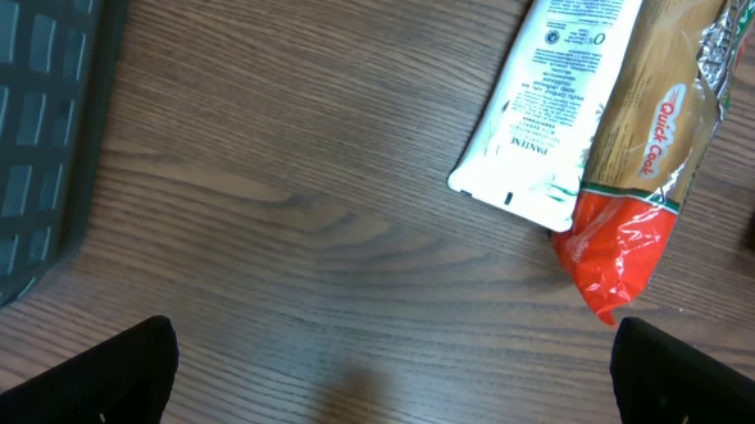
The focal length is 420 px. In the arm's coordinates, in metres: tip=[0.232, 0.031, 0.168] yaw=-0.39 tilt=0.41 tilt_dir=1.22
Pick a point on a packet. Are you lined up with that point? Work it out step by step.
Packet: pixel (669, 105)
Spot straight below the gripper: (391, 233)
Offset right in the image: about 0.141 m
Offset up in the image: about 0.074 m
Image right, in the arm's axes = (cos(yaw), sin(yaw)) = (cos(-0.39), sin(-0.39)) = (0.925, -0.380)
Image up, in the arm's axes = (-sin(yaw), cos(yaw)) = (0.380, 0.925)
Move = offset right * image right + offset up * image up = 0.141 * (0.925, -0.380) + 0.074 * (0.380, 0.925) = (0.159, 0.015) m
New position = tip + move = (0.232, 0.031) + (0.159, 0.015) = (0.391, 0.046) m
Distance to move = sqrt(0.159^2 + 0.015^2) = 0.160 m
Lined up (within 0.02 m)? 0.160 >= 0.02, so no
